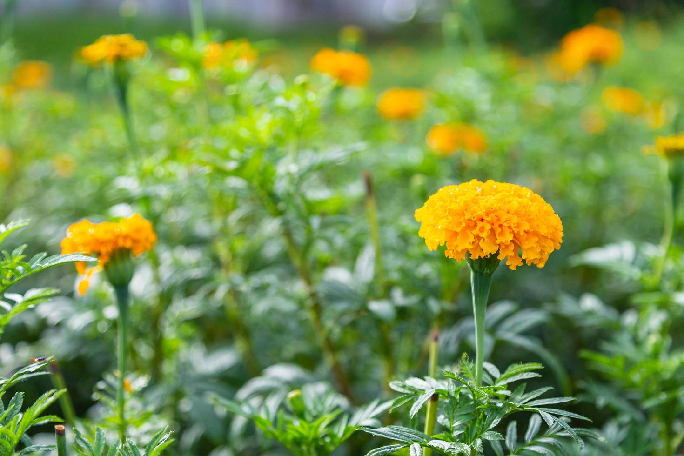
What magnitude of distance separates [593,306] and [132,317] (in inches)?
53.2

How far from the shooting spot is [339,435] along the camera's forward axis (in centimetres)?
100

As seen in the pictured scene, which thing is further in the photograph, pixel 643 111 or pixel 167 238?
pixel 643 111

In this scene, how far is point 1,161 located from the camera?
2.68 meters

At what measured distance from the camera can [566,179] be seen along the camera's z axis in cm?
227

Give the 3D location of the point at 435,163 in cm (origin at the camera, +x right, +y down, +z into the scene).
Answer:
(31, -21, 181)

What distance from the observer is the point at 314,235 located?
4.66ft

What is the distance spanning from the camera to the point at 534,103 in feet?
9.98

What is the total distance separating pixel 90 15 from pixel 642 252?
49.0 feet

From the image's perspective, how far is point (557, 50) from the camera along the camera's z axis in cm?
891

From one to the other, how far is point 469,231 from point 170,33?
1175cm

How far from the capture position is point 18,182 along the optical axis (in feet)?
9.45

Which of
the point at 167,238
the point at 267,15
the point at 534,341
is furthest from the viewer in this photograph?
the point at 267,15

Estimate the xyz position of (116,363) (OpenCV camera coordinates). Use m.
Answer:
(-0.77, 0.46, 1.86)

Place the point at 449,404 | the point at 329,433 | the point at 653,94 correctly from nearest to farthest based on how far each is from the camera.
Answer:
the point at 449,404 < the point at 329,433 < the point at 653,94

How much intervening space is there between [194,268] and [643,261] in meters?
1.33

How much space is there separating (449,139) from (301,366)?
0.93 meters

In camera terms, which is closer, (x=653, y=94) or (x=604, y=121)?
(x=604, y=121)

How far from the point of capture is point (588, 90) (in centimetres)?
262

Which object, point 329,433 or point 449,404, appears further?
point 329,433

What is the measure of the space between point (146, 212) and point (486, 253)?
1.07m

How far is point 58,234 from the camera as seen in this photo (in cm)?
206

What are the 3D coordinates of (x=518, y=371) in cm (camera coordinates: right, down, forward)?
(28, 22, 86)
